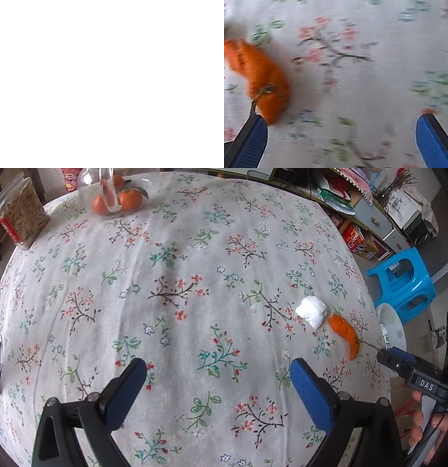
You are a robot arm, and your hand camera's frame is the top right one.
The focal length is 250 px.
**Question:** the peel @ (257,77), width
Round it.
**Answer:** 3 cm

